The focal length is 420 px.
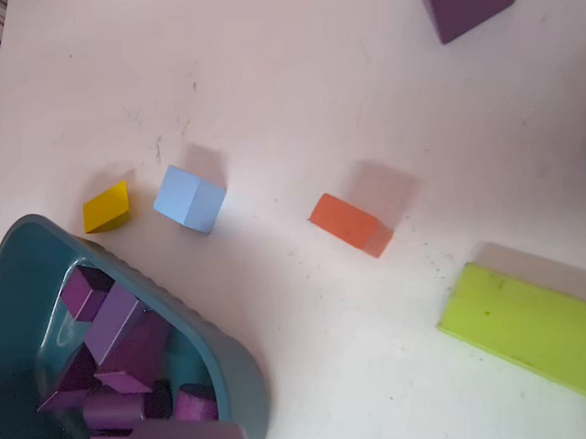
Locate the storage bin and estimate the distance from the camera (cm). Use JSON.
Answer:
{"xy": [4, 352], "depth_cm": 29.8}

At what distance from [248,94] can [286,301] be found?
0.13 metres

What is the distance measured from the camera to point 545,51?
0.23 metres

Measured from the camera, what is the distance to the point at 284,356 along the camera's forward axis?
0.24 meters

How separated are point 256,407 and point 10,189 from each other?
373mm

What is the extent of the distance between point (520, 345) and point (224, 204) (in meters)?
0.17

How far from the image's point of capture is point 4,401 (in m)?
0.29

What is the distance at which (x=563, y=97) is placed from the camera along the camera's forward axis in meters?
0.22

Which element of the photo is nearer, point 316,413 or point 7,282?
point 316,413

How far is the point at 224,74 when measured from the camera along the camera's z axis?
30.7cm

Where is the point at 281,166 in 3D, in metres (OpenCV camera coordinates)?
(-0.010, -0.030, 0.272)

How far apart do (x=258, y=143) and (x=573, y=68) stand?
0.493ft

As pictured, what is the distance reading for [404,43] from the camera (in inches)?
10.10

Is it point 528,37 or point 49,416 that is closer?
point 528,37

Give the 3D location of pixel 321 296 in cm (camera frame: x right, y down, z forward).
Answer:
(1.3, 4.1, 24.4)

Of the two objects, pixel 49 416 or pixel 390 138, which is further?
pixel 49 416

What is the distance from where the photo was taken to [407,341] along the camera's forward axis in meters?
0.22

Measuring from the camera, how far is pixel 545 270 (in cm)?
20.7
